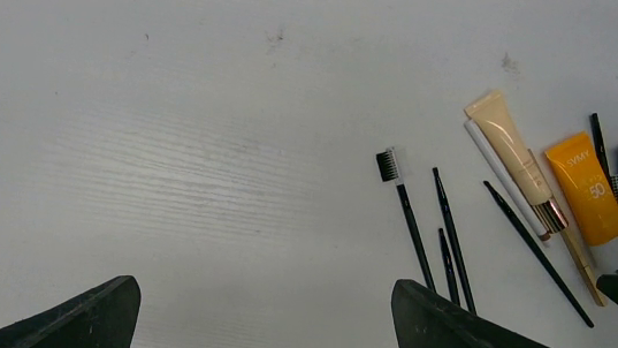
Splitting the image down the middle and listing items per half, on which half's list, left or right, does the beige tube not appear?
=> Left
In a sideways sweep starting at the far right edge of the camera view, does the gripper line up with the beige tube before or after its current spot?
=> Before
